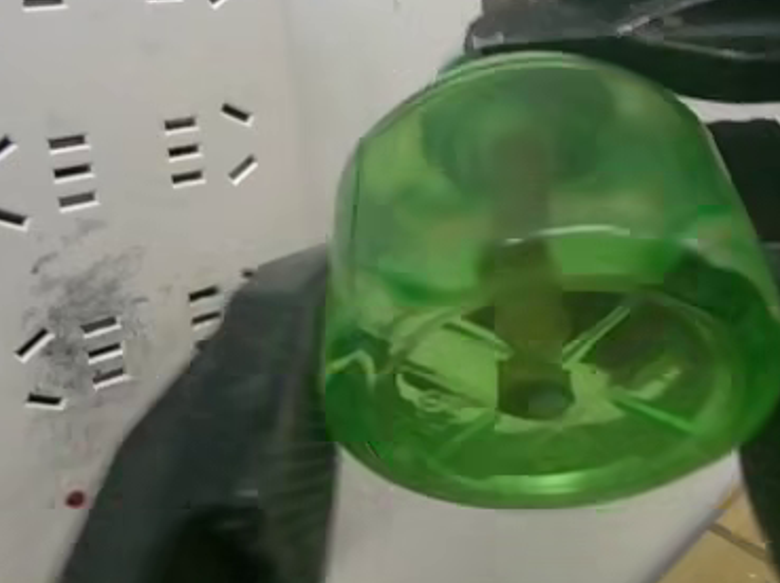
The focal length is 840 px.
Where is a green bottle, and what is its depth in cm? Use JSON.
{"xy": [556, 332], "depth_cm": 7.0}
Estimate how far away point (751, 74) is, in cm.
8.5
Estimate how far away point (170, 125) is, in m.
0.197
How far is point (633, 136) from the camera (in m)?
0.076
